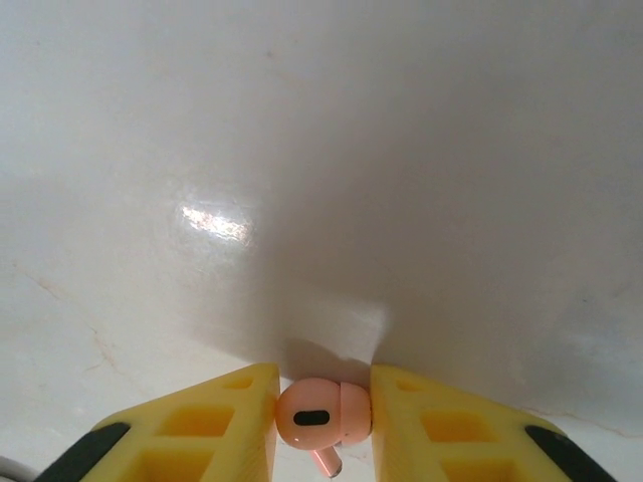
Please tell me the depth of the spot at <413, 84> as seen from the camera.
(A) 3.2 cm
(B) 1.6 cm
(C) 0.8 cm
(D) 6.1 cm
(D) 6.1 cm
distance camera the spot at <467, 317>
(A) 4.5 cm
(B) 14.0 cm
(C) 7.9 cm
(C) 7.9 cm
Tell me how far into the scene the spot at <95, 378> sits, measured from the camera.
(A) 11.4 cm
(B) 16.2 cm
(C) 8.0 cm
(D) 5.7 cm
(A) 11.4 cm
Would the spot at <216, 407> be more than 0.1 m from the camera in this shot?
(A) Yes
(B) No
(B) No
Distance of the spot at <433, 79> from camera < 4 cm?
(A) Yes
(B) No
(B) No
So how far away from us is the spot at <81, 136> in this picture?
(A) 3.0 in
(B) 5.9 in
(A) 3.0 in
